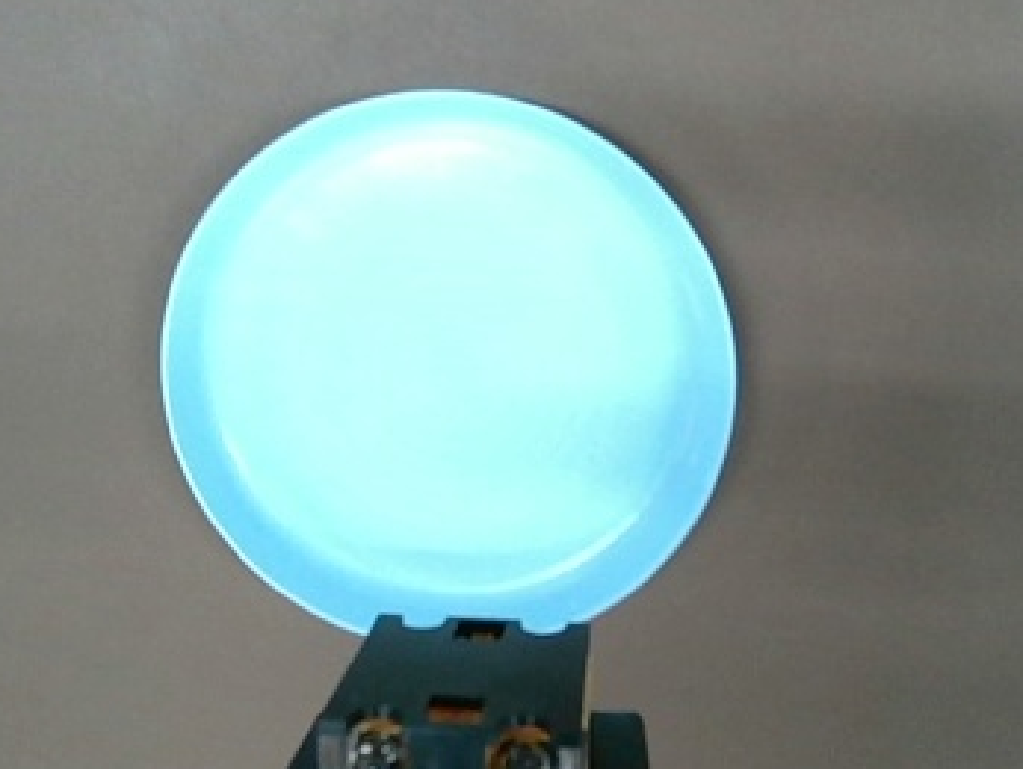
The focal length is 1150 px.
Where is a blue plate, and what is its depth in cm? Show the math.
Location: (450, 356)
Endpoints: (161, 360), (737, 360)
Size in pixels = 737 − 161 = 576 px
Physical size ≈ 18.8 cm
Distance from the camera = focal length × physical size / size in pixels = 1150 × 18.8 / 576 = 37.5 cm
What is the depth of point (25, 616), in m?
0.42
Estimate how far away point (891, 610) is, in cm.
40.4
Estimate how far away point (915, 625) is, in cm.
40.5
